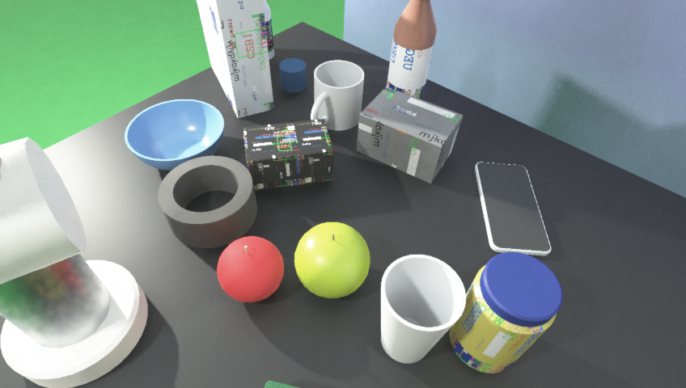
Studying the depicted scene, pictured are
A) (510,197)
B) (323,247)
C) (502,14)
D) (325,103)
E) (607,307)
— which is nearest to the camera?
(323,247)

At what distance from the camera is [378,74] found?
756 millimetres

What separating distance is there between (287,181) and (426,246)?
201mm

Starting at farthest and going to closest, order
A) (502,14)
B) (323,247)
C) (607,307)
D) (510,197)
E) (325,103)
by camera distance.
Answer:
(502,14)
(325,103)
(510,197)
(607,307)
(323,247)

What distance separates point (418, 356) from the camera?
0.40 metres

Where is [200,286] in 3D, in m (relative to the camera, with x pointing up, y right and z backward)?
(-0.103, -0.159, -0.464)

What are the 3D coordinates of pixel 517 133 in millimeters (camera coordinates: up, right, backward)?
(96, 276, -660)

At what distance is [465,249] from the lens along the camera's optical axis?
20.10 inches

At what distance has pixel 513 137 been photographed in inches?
25.78

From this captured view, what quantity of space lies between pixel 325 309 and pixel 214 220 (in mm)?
158

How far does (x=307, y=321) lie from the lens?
0.44 m

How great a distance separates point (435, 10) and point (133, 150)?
2.066ft

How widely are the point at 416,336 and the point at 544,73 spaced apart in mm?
625

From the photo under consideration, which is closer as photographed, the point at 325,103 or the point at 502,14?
the point at 325,103

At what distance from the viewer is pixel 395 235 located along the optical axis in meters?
0.52

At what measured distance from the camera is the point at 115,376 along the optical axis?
15.69 inches

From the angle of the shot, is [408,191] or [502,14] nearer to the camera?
[408,191]

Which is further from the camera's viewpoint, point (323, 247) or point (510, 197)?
point (510, 197)

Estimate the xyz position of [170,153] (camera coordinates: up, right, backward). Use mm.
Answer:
(58, -247, -596)

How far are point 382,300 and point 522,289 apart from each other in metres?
0.12

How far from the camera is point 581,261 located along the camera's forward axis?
1.657ft

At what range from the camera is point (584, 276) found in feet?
1.61

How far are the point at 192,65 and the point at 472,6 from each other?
140.0 cm
